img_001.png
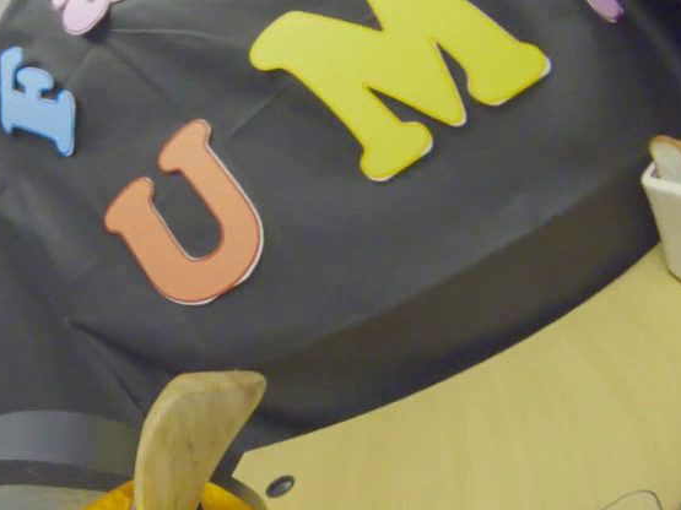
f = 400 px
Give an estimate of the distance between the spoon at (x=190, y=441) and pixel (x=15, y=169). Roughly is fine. 1048 mm
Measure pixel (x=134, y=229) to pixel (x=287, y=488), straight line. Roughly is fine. 625 mm
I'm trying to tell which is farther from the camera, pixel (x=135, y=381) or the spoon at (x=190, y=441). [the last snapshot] pixel (x=135, y=381)
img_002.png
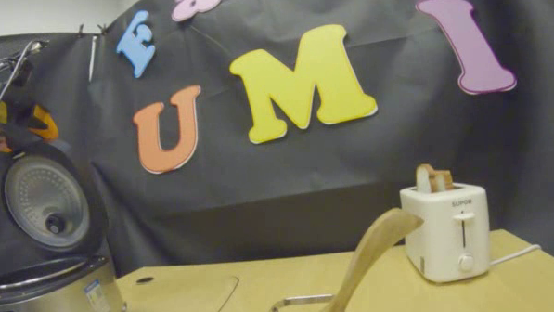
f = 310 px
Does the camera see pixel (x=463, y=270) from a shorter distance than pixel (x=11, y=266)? yes
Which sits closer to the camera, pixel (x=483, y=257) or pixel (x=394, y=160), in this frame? pixel (x=483, y=257)
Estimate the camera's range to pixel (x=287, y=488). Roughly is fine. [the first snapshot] 555 mm
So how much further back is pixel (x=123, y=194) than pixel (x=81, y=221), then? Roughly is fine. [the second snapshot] 672 mm
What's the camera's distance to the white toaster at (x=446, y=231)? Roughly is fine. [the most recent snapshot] 436 mm
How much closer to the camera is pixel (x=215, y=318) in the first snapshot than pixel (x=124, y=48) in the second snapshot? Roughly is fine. 470 mm
